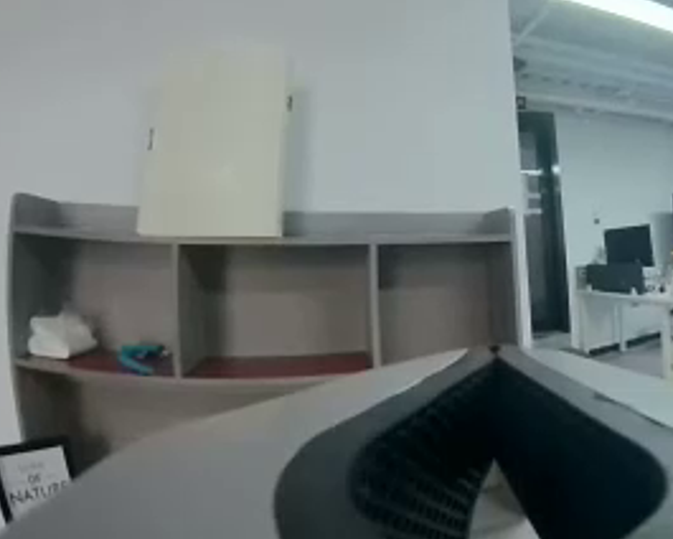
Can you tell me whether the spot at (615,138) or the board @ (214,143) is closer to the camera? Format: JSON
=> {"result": "board @ (214,143)"}
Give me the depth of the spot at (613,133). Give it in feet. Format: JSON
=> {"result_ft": 10.7}
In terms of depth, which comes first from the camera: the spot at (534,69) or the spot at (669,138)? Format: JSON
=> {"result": "spot at (534,69)"}
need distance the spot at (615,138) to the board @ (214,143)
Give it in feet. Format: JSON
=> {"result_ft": 14.0}
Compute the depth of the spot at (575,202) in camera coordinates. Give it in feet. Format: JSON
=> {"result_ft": 11.0}
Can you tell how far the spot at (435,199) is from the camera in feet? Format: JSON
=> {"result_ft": 2.5}
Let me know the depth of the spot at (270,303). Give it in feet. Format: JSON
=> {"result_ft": 2.6}
